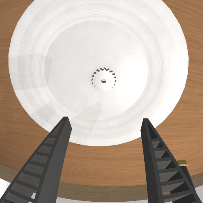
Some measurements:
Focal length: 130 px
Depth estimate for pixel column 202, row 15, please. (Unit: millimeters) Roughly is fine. 111
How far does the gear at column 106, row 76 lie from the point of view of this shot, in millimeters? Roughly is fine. 167
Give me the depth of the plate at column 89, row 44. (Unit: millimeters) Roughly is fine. 150
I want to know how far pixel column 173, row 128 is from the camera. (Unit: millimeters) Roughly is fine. 232
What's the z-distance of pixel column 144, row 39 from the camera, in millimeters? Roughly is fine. 140
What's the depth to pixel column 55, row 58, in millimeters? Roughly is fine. 162
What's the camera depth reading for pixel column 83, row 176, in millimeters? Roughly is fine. 366
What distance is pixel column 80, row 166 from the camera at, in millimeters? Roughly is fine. 328
